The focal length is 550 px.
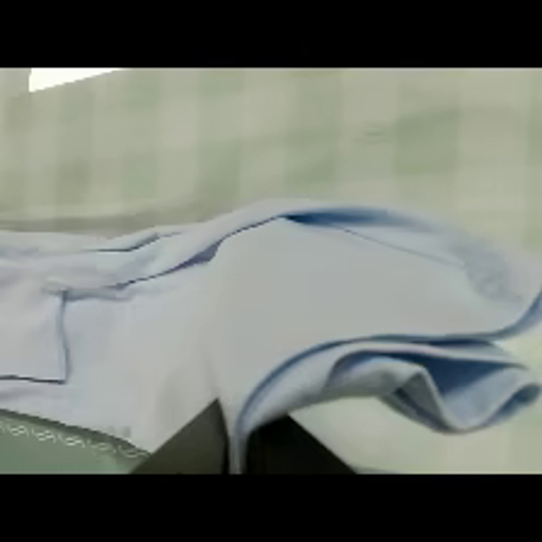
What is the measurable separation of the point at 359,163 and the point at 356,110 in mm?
37

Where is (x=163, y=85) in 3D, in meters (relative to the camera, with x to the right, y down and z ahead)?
(-0.060, -0.180, 0.463)

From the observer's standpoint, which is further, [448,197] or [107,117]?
[107,117]

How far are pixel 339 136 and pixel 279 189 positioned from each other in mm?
56

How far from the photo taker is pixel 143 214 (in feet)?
1.521

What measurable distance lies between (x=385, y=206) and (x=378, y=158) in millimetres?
32

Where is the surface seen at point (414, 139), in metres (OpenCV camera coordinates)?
(0.115, -0.104, 0.355)

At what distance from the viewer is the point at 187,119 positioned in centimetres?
44.8

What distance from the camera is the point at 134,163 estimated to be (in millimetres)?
472

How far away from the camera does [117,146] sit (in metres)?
0.484

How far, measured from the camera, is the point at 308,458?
0.457ft

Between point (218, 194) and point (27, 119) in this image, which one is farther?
point (27, 119)

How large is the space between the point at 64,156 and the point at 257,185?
0.211 m

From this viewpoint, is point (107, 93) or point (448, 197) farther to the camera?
point (107, 93)

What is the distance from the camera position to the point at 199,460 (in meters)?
0.138

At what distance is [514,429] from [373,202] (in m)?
0.164

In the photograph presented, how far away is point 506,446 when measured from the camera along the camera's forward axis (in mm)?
326

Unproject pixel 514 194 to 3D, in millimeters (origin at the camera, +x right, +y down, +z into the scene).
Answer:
(164, -63, 326)

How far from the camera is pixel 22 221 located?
0.537 metres

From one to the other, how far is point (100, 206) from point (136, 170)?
1.89 inches

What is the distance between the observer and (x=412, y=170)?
13.97 inches
